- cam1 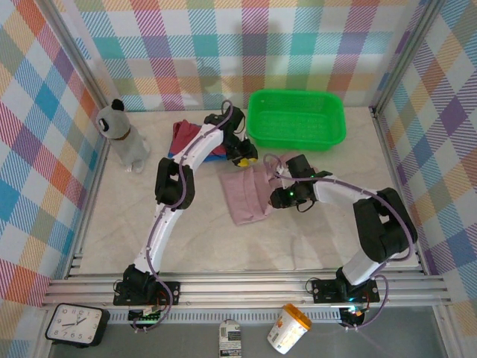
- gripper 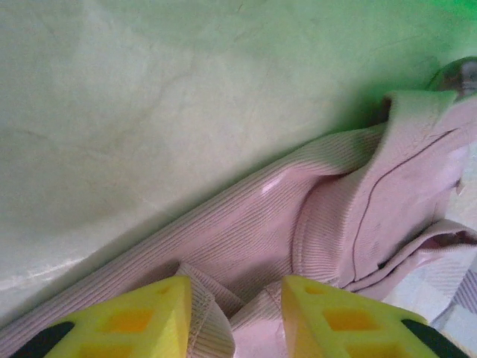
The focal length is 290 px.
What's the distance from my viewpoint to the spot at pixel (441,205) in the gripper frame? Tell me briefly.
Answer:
27.4 cm from the camera.
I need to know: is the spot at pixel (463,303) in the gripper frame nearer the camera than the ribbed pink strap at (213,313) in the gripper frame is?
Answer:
no
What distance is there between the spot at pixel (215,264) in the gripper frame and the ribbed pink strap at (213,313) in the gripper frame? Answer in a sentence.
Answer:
It comes to 3.7 cm.
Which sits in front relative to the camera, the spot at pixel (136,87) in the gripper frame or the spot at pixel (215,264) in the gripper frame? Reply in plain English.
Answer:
The spot at pixel (136,87) in the gripper frame, it seems.
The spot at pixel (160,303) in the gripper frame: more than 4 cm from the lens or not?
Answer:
yes
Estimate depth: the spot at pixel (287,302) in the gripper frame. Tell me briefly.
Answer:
Estimated at 8.5 cm.
